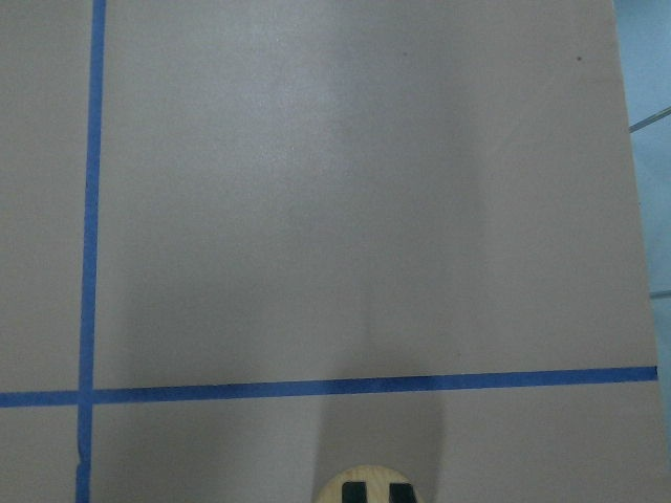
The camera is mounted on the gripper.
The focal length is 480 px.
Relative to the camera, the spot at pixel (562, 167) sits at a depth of 14in.
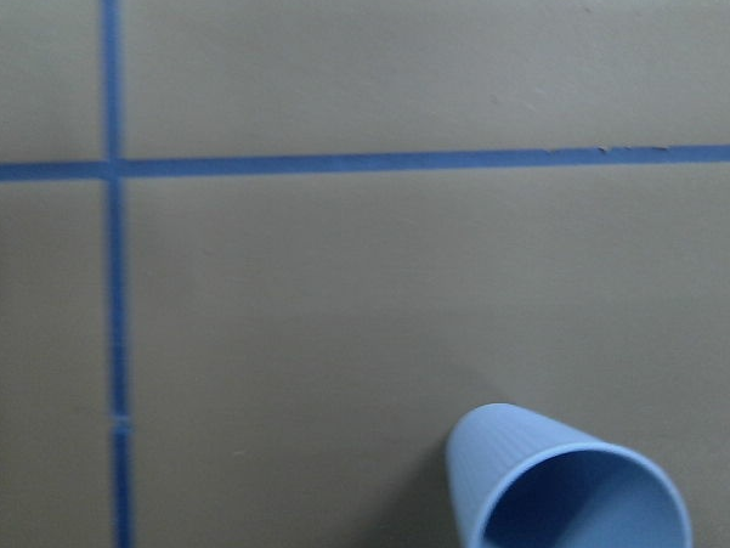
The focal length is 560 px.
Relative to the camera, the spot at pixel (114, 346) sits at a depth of 12in.
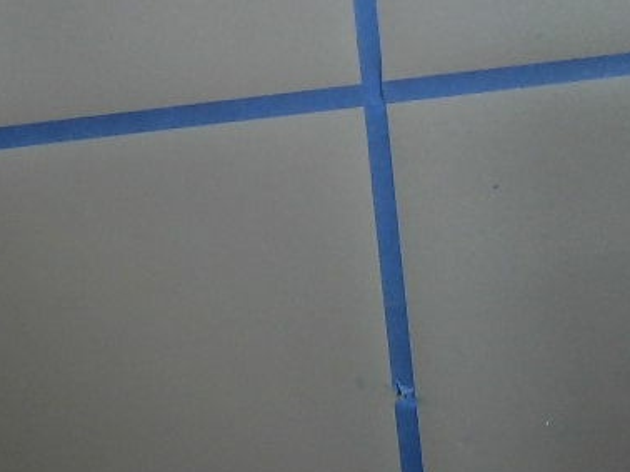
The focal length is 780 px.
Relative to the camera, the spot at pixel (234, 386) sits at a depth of 14in.
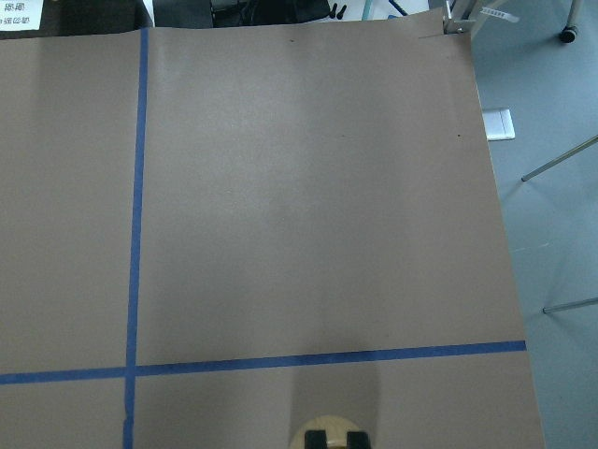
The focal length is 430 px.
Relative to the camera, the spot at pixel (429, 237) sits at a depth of 18in.
